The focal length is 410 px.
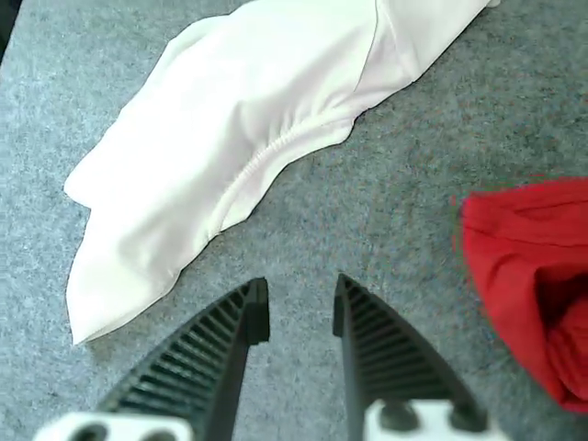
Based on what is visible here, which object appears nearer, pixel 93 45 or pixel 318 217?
pixel 318 217

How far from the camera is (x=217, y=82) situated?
0.280 m

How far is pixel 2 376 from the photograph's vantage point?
340 millimetres

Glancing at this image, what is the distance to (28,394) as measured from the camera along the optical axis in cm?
33.3

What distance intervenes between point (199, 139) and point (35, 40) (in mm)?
241

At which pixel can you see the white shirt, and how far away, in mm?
[247,120], 281 mm

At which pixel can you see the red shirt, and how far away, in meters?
(534, 275), 0.244 meters

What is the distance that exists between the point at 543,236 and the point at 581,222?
0.026m

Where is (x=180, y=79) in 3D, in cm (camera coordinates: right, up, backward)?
(-7.4, 9.3, -27.5)

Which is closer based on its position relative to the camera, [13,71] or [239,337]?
[239,337]

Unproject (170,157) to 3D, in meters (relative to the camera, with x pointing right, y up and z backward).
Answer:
(-0.079, 0.041, -0.270)

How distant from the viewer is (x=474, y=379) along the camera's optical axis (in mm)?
272

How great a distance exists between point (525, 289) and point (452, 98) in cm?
14.4

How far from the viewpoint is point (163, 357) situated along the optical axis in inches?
3.76

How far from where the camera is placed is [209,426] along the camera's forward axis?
0.078 metres

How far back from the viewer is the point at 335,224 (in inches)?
12.03

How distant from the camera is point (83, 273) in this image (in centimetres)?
28.7

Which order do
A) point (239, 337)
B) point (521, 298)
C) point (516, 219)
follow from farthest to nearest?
point (516, 219), point (521, 298), point (239, 337)

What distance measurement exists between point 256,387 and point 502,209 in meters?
0.208
